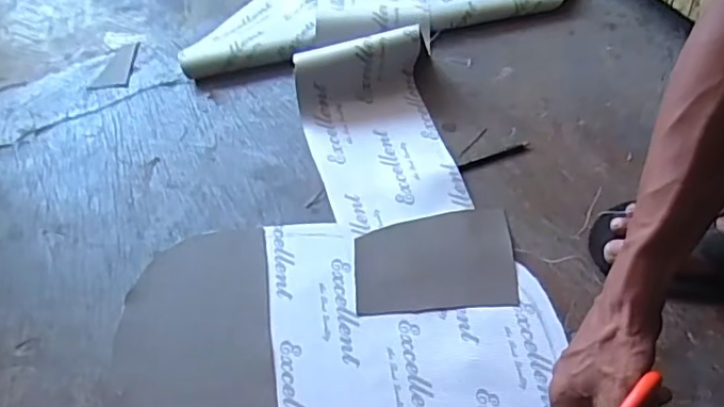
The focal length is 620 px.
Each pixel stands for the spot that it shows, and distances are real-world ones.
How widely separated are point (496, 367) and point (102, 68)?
618 millimetres

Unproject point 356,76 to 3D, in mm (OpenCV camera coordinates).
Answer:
(-2, -144, 737)

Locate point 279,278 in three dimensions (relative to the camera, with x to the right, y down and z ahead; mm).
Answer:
(-78, 75, 616)

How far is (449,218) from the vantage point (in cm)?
63.7

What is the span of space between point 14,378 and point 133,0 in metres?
0.784

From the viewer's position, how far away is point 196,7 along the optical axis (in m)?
1.129

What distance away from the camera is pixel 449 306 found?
0.570 metres

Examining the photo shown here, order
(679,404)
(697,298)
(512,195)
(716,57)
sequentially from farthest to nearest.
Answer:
(512,195) > (697,298) > (679,404) > (716,57)

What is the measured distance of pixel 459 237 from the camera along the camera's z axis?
0.621 meters

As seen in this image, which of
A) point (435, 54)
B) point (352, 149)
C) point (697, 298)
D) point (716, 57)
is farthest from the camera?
point (435, 54)

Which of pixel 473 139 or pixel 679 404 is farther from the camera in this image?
pixel 473 139

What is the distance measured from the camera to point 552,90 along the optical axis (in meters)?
0.747

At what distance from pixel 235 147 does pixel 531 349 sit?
405 millimetres

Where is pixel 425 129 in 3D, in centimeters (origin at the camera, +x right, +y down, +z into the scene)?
(7.6, -8.3, 71.6)

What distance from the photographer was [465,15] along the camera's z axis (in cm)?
81.0

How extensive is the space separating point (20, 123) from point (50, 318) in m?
0.282

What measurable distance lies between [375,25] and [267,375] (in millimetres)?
461

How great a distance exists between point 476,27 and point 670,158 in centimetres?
47.4

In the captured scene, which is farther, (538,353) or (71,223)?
(71,223)

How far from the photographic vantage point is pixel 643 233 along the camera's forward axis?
1.291ft

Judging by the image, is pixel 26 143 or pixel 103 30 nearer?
pixel 26 143

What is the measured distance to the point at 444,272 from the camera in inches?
23.38

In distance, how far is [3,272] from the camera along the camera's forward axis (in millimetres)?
656
